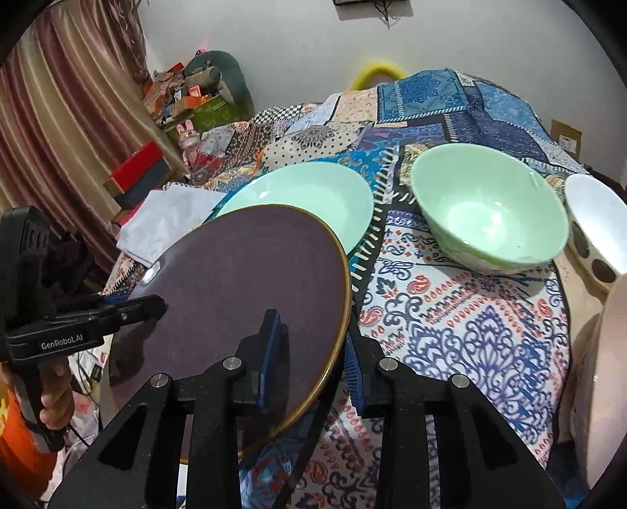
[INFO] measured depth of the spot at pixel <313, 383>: 9.1 cm.
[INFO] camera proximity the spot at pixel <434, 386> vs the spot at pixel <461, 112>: The spot at pixel <434, 386>.
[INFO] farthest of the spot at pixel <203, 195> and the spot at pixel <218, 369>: The spot at pixel <203, 195>.
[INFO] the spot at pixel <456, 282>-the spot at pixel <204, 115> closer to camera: The spot at pixel <456, 282>.
